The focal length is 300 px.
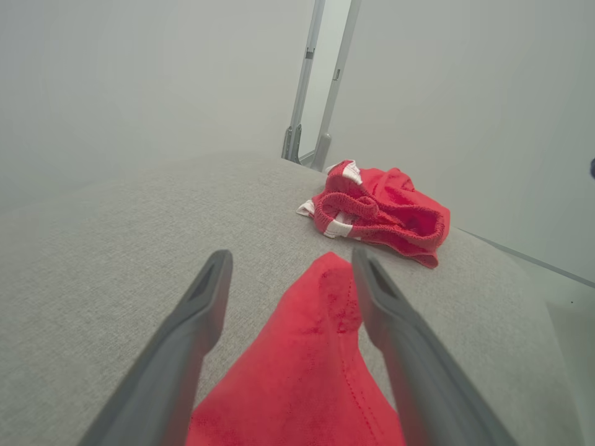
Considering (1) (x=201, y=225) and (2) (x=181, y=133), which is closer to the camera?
(1) (x=201, y=225)

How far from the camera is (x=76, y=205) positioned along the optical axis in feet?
0.915

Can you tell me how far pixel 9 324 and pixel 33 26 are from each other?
0.484 meters

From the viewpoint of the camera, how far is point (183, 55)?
66.1 centimetres

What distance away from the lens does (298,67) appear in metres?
1.066

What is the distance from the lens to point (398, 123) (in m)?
0.996

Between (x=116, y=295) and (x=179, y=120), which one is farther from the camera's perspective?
(x=179, y=120)

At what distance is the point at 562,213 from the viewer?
2.519 feet

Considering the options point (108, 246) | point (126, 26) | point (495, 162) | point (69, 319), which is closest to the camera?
point (69, 319)

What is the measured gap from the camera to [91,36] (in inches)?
19.53

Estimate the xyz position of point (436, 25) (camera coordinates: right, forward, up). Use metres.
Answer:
(0.352, 0.781, 0.503)

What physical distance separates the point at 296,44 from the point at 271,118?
23.9 centimetres

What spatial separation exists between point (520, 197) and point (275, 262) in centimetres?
83.9

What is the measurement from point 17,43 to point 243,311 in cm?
52.3

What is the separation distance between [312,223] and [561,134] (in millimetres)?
769

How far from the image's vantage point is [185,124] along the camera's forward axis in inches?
29.52

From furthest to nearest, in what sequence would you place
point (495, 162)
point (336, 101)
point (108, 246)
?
point (336, 101)
point (495, 162)
point (108, 246)

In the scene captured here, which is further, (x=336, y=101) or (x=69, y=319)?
(x=336, y=101)

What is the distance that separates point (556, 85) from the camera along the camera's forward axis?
2.278 feet

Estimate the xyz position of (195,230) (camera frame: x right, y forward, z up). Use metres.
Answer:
(-0.094, 0.281, -0.006)

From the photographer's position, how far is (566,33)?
64.9 cm

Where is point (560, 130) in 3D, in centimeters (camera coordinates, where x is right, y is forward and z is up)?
(63.8, 72.6, 22.5)

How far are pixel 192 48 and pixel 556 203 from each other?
963 mm
